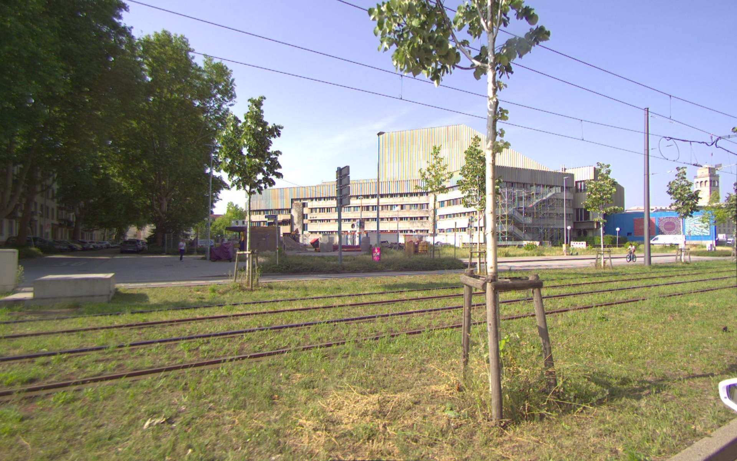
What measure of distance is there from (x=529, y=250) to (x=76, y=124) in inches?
1764

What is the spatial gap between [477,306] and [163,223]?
41.9 meters

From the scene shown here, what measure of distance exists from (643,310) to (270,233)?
145ft

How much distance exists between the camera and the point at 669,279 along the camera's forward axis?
13.7 m

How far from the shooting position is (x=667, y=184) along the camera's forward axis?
88.5 feet

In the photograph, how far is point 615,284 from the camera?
1228 cm

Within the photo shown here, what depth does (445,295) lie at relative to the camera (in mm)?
10166

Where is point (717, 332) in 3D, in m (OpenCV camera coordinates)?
(5.34, 1.48, 5.83)

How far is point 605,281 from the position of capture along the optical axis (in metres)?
13.0

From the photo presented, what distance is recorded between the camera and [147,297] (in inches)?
372

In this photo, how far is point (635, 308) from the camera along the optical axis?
8.10m

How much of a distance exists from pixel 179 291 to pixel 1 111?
17219mm

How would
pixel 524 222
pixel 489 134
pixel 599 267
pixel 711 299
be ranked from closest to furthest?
pixel 489 134 < pixel 711 299 < pixel 599 267 < pixel 524 222

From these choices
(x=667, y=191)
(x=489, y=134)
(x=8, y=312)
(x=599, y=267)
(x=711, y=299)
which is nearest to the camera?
(x=489, y=134)

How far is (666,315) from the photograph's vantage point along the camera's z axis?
7.36m

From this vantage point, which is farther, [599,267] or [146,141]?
[146,141]

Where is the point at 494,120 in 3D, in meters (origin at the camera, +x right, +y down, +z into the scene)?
(1.15, -1.01, 3.52)

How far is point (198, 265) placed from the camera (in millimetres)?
22030

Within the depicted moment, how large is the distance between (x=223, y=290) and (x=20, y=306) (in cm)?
430

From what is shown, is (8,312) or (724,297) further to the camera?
(724,297)

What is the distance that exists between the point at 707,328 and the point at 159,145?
46.4 metres

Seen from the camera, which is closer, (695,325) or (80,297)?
(695,325)

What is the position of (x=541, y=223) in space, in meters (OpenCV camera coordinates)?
(35.27, -2.07, 78.55)
